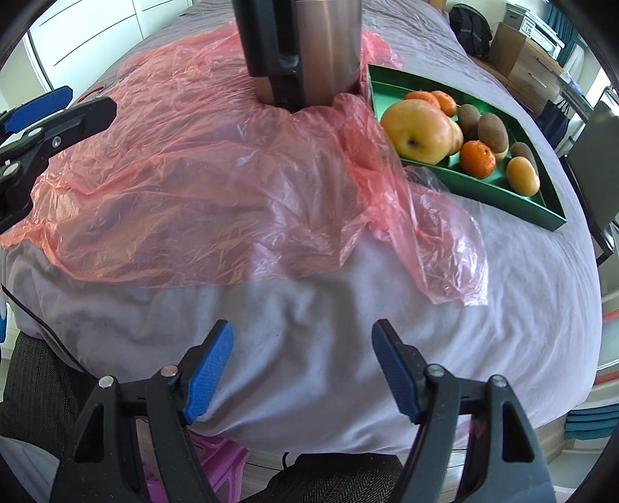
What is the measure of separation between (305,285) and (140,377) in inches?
6.02

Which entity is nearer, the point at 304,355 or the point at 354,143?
the point at 304,355

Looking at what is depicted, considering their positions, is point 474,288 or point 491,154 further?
point 491,154

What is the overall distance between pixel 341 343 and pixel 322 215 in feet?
0.31

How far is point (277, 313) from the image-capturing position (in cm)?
16.1

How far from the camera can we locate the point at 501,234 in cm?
17.5

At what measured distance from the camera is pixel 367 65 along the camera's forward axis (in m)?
0.25

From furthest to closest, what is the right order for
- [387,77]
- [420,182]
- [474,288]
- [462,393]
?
1. [387,77]
2. [420,182]
3. [474,288]
4. [462,393]

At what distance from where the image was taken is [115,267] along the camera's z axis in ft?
0.54

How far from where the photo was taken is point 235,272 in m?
0.17

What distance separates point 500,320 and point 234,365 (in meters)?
0.22

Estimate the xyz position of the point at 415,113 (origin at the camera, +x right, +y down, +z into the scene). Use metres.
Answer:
(0.099, -0.128, 0.162)

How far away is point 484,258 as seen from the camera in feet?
0.51

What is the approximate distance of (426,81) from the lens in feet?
0.83

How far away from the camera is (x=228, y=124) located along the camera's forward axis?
21.6cm

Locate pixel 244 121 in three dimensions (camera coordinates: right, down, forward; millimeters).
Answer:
(-61, -146, 217)

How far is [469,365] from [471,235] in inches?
4.16
